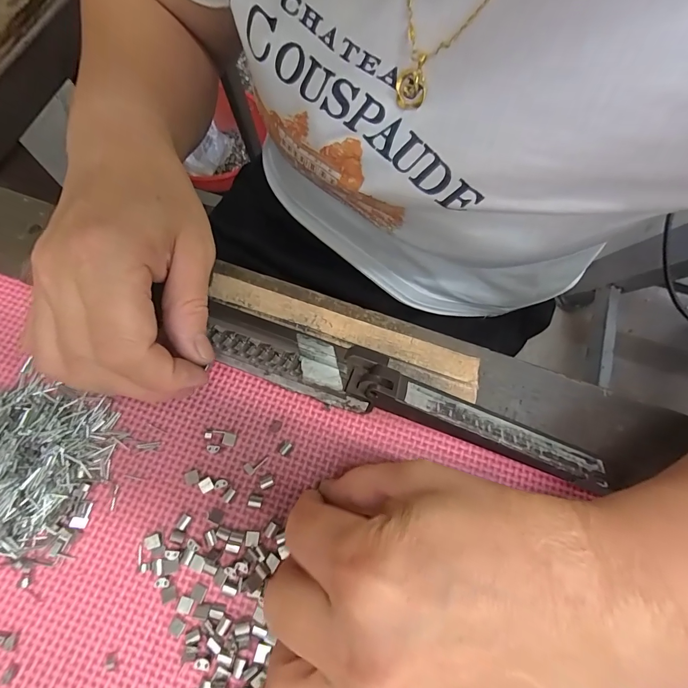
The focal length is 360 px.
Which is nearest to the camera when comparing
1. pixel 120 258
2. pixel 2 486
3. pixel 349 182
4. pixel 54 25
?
pixel 120 258

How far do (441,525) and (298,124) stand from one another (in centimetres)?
23.1

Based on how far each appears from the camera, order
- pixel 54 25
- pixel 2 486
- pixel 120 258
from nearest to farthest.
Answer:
pixel 120 258 → pixel 2 486 → pixel 54 25

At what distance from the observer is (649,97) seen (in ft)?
0.441

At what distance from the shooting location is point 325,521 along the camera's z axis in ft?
0.404

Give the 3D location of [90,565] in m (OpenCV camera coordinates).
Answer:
(-0.118, 0.103, 0.168)

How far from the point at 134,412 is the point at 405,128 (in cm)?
21.2

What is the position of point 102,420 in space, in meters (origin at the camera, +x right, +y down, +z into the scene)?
(-0.126, 0.040, 0.189)

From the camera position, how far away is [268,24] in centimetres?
19.6

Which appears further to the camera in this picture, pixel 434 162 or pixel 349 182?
pixel 349 182

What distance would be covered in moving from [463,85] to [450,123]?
16mm

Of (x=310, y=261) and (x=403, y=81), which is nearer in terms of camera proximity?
(x=403, y=81)

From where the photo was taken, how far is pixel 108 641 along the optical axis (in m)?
0.159

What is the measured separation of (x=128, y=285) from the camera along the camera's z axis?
0.139 meters

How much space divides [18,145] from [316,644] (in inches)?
17.29

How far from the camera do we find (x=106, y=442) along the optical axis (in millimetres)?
184

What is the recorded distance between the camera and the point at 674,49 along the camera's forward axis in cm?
12.6

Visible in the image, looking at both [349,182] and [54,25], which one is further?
[54,25]

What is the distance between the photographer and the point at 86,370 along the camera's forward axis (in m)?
0.149

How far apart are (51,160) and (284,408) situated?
0.359 m

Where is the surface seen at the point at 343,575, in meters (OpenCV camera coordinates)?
(0.000, 0.065, 0.101)

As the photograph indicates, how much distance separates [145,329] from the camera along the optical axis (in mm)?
144

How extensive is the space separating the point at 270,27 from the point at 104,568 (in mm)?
287
